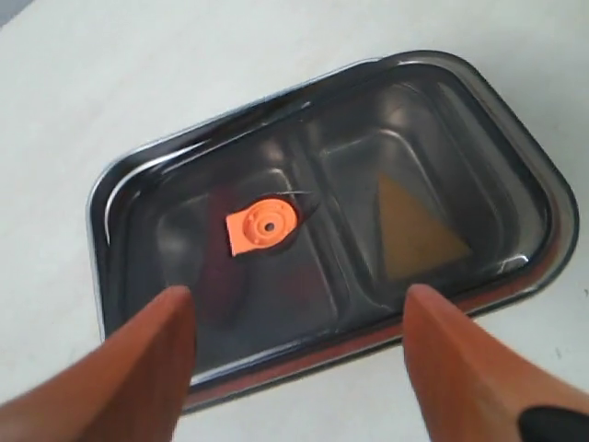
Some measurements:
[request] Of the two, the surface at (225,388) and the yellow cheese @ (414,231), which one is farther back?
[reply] The yellow cheese @ (414,231)
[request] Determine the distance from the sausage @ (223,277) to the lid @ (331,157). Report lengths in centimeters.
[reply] ~11.1 centimeters
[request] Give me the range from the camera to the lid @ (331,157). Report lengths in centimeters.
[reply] ~31.8 centimeters
